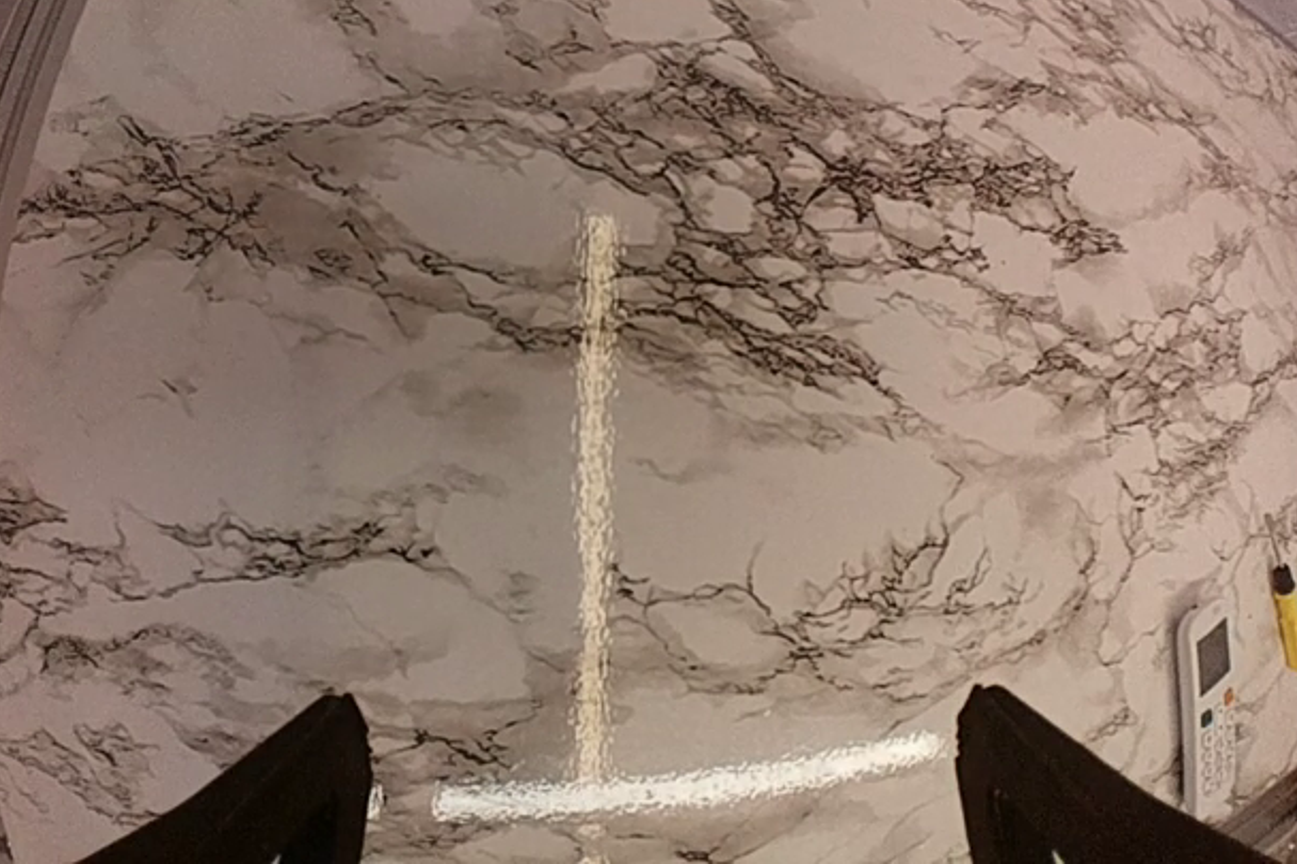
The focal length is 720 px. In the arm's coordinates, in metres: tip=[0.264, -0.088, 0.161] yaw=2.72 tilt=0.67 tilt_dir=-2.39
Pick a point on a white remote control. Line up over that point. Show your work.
White remote control: at (1204, 630)
Going straight down, the gripper lands at: (533, 605)
Error right in the image ≈ 0.359 m
Error up in the image ≈ -0.058 m
Image right, in the arm's axes = (cos(yaw), sin(yaw)) = (cos(2.72), sin(2.72)) = (-0.912, 0.409)
Image up, in the arm's axes = (-sin(yaw), cos(yaw)) = (-0.409, -0.912)
Move = error right × image right + error up × image up = 0.359 × (-0.912, 0.409) + (-0.058) × (-0.409, -0.912) = (-0.304, 0.200) m
New position = tip + move = (0.264, -0.088) + (-0.304, 0.200) = (-0.040, 0.112) m
Length of the move = √((-0.304)² + 0.200²) = 0.364 m
Lined up to begin with (within 0.02 m)? 0.364 ≥ 0.02, so no
